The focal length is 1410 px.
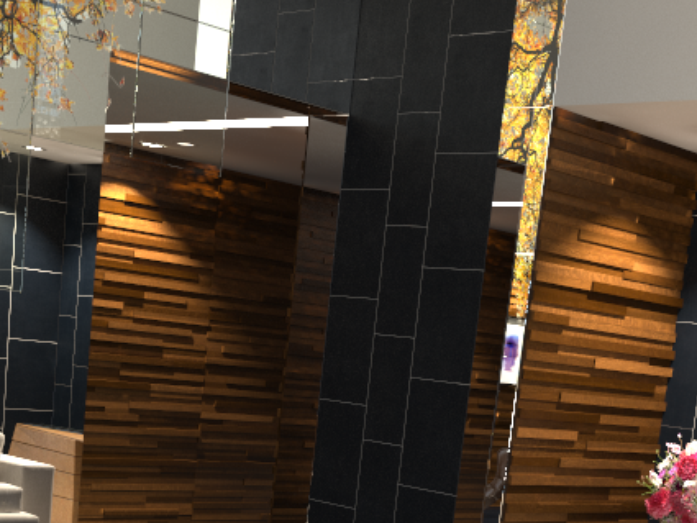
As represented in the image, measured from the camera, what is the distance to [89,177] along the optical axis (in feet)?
22.4

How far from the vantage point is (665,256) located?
7707mm

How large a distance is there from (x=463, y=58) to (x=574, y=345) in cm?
150

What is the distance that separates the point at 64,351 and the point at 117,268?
149 inches

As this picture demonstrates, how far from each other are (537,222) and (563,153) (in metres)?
0.35

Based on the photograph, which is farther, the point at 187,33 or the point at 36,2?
the point at 187,33

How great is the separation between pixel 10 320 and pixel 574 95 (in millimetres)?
2778

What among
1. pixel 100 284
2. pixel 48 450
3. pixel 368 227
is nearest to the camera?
pixel 48 450

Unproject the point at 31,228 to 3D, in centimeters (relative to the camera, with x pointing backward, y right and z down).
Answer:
(-662, -141, -13)

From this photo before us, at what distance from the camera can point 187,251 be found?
35.8 ft

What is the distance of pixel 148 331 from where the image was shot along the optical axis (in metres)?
10.7

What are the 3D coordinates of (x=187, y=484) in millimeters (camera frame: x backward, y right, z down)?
(-10963, -1254, 1695)

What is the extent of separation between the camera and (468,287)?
723cm

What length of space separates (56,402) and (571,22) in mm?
2956

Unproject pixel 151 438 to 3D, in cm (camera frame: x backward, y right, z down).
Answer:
(-1072, -149, 131)

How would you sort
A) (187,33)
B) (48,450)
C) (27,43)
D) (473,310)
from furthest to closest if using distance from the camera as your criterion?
(473,310)
(48,450)
(187,33)
(27,43)

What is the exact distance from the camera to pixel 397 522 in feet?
24.2

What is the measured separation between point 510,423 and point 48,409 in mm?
2205

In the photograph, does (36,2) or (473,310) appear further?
(473,310)

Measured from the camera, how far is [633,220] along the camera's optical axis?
24.6 ft

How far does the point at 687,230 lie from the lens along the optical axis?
785cm

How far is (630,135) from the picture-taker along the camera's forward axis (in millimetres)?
7399

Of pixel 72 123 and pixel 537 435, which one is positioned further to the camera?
pixel 537 435
